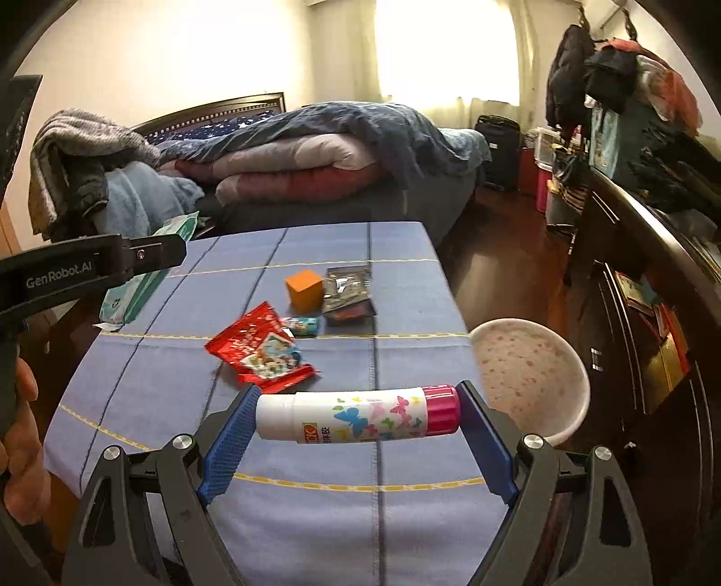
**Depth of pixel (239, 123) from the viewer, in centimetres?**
174.5 centimetres

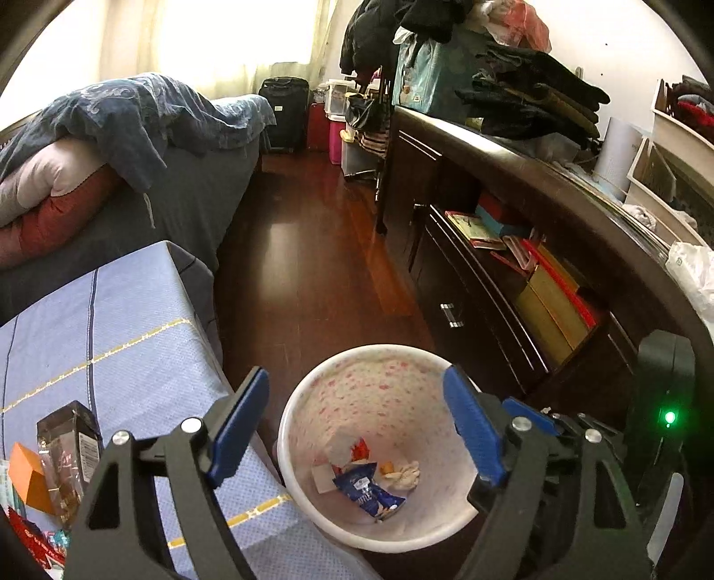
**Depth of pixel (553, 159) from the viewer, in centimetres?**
43.4 centimetres

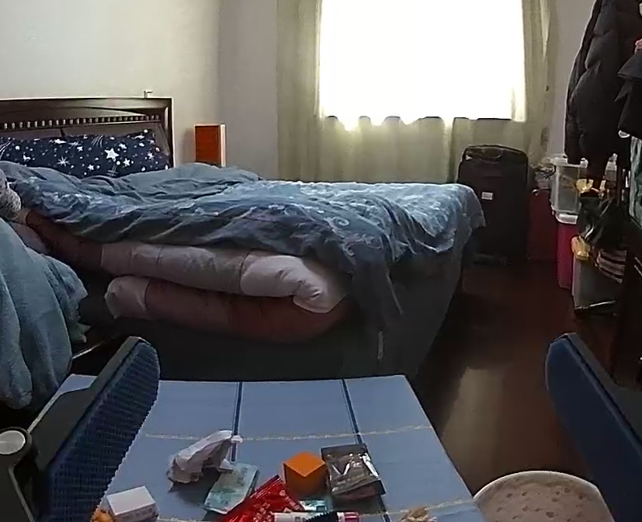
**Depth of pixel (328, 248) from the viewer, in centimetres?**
81.9 centimetres

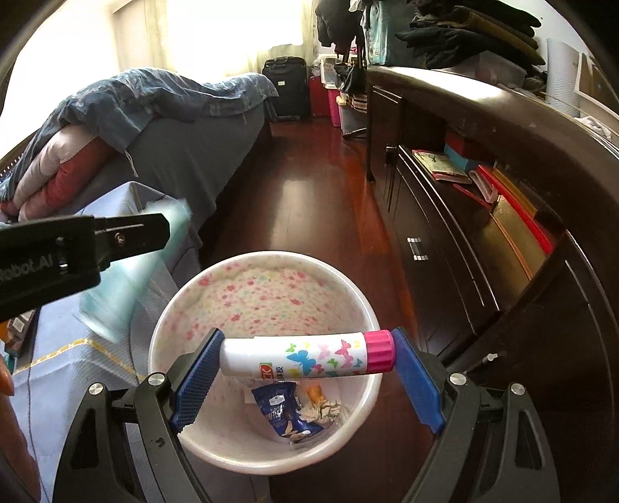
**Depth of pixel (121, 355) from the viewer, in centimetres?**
14.2 centimetres

